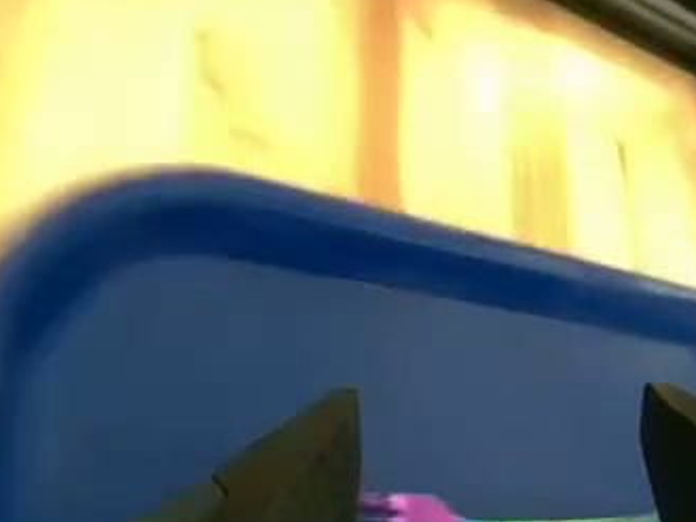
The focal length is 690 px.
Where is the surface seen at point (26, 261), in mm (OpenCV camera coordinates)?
(-81, 0, 186)

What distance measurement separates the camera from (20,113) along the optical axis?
216 mm

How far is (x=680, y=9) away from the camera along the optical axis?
0.383 metres

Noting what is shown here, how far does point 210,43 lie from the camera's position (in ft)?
0.834

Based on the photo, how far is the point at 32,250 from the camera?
0.186 metres

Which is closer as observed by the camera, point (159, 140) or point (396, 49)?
point (159, 140)

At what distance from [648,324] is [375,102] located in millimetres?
150

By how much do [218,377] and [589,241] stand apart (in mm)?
181

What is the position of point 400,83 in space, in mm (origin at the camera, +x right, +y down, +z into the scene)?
(23, -73, 287)

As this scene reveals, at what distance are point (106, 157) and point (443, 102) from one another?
14.0 centimetres

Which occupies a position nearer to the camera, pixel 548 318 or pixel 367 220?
pixel 367 220

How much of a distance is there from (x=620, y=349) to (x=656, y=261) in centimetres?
6.2

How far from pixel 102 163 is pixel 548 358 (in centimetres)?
17.3

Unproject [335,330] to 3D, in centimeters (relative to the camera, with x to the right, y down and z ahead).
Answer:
(-0.4, 2.4, 23.1)

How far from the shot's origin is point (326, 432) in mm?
86

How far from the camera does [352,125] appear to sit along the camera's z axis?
269 millimetres

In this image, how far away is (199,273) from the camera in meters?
0.219

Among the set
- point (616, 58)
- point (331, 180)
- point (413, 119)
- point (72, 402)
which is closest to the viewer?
point (72, 402)

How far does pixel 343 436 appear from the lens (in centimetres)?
8.9

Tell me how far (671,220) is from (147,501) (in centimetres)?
27.8

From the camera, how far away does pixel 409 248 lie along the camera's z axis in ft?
0.769

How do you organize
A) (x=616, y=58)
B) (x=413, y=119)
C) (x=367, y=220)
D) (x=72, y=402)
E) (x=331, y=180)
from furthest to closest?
1. (x=616, y=58)
2. (x=413, y=119)
3. (x=331, y=180)
4. (x=367, y=220)
5. (x=72, y=402)

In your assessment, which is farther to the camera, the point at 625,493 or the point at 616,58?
the point at 616,58
